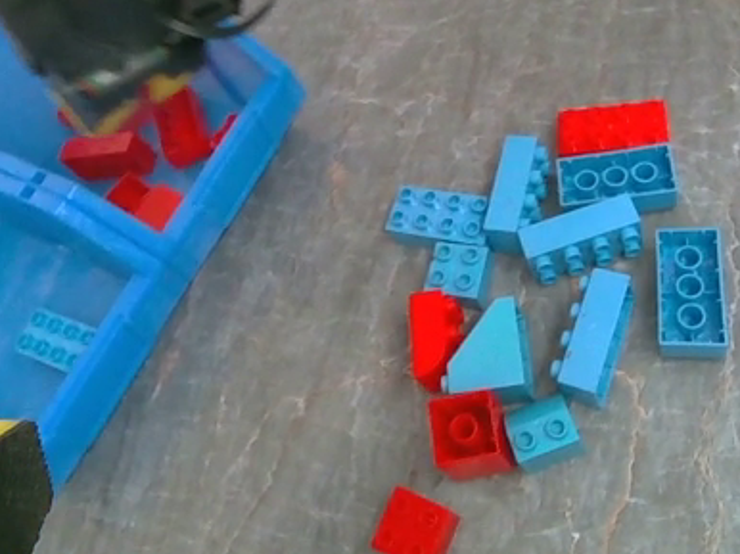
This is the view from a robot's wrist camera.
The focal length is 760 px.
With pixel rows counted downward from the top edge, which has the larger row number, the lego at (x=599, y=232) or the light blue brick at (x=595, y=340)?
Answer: The light blue brick.
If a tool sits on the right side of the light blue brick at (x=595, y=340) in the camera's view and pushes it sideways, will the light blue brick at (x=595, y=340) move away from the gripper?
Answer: No.
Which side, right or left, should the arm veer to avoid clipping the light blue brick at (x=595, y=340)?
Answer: Left.
